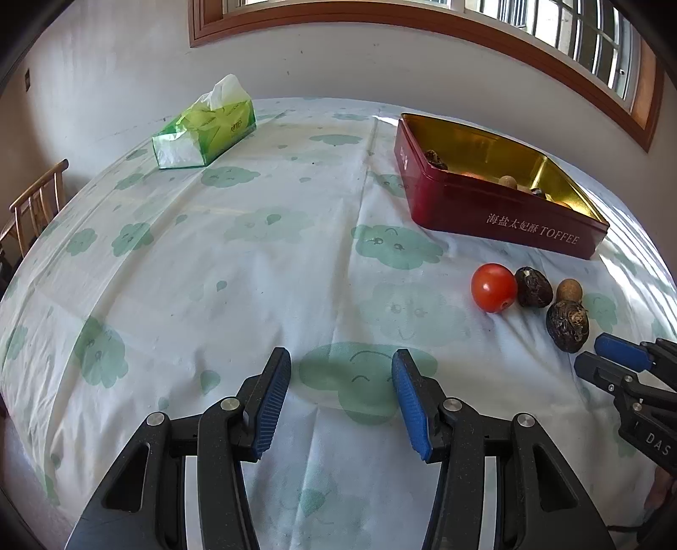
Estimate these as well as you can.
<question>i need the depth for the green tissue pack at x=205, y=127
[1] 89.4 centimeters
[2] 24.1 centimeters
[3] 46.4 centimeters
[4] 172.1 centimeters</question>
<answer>2</answer>
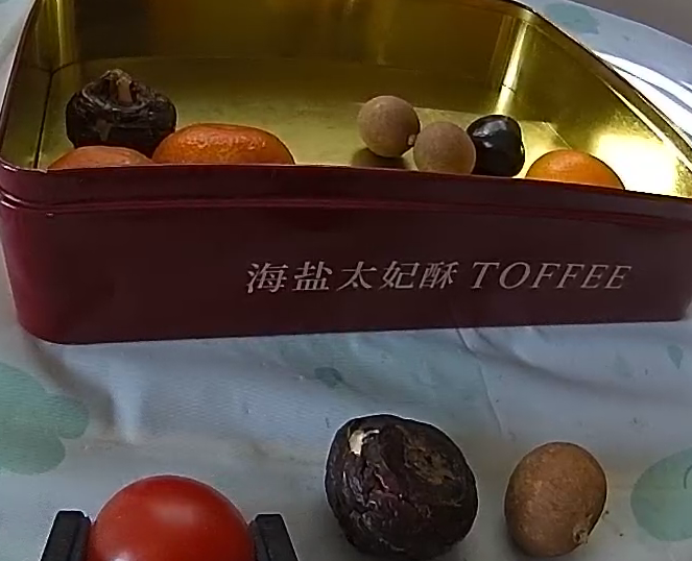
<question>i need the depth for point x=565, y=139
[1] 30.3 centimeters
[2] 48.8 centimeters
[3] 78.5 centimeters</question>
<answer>1</answer>
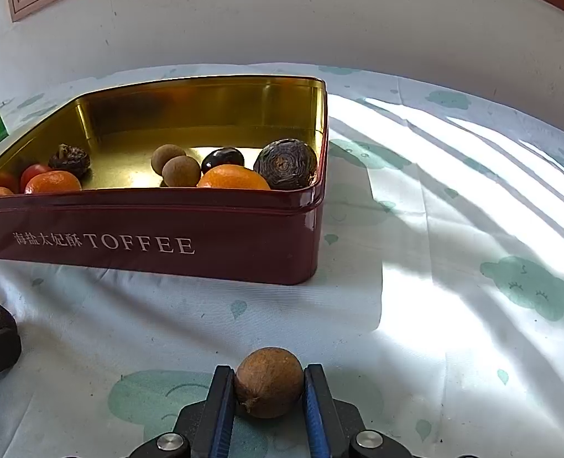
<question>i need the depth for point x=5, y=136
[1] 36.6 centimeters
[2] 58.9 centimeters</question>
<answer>1</answer>
